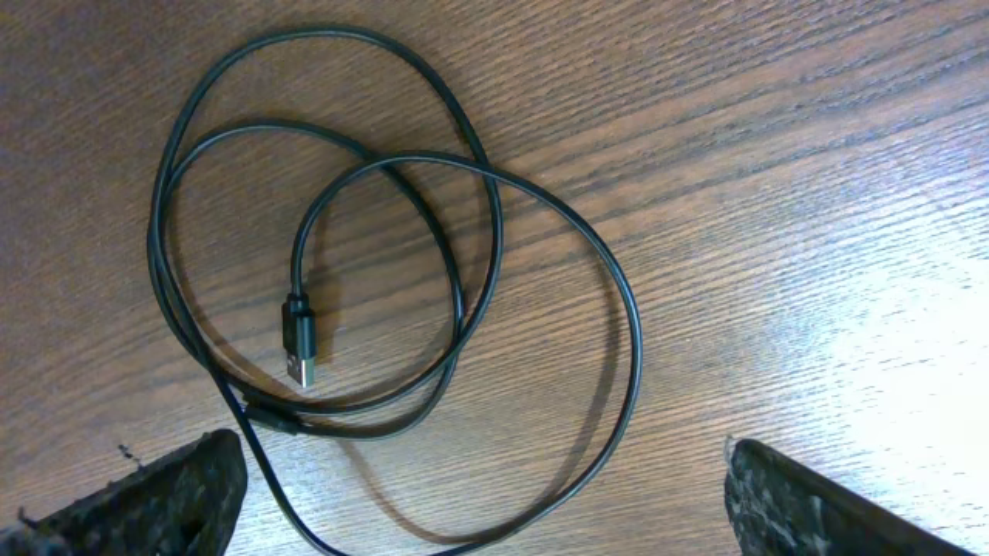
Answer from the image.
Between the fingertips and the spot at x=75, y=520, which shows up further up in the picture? In the picture, the fingertips appear further up.
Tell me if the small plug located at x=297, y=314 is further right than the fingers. No
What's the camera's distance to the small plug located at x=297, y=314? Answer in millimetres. The distance from the camera to the small plug located at x=297, y=314 comes out to 177 millimeters.
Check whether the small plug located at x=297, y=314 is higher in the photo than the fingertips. Yes.
